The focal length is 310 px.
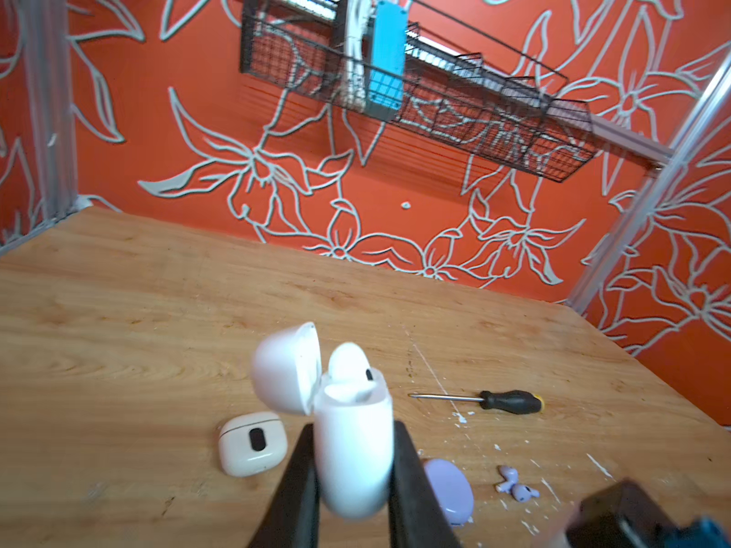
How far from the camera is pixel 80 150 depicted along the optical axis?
49.2cm

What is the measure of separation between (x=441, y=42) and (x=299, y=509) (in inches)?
25.70

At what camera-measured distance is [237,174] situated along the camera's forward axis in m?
0.567

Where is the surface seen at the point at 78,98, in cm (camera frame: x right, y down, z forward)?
(-46.2, -26.3, 46.1)

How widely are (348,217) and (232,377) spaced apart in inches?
16.22

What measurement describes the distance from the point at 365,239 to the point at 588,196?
555mm

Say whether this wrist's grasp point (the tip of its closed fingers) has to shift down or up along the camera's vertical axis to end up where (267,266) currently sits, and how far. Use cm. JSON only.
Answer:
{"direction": "up", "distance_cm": 6.1}

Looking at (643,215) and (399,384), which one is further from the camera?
(643,215)

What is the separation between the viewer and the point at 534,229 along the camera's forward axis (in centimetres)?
77.9

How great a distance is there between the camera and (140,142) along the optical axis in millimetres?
508

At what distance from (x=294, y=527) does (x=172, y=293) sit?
1.361 feet

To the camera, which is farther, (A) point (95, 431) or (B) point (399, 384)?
(B) point (399, 384)

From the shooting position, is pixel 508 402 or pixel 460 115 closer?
pixel 508 402

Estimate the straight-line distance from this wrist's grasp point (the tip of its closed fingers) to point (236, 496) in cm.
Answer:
20.1

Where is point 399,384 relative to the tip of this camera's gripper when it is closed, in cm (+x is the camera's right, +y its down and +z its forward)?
(4.7, 8.2, 30.0)

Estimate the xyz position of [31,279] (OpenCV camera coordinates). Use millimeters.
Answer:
(-390, 6, 338)

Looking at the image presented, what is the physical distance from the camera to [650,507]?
14.1cm

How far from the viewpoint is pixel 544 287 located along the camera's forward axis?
87.2 cm

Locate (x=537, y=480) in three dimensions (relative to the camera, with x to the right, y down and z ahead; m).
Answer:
(0.182, 0.205, 0.343)

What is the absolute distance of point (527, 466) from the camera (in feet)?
1.163

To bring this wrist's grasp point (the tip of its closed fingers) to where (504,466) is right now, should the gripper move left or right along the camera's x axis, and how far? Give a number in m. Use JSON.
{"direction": "right", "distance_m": 0.150}

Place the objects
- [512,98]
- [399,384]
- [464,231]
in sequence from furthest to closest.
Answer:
[464,231] → [512,98] → [399,384]

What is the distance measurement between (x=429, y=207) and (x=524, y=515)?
20.54 inches

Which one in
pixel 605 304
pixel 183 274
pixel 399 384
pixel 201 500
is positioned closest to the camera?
pixel 201 500

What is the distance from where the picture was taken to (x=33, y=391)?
0.245 meters

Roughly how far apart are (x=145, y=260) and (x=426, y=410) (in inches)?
17.21

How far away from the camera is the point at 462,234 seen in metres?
0.740
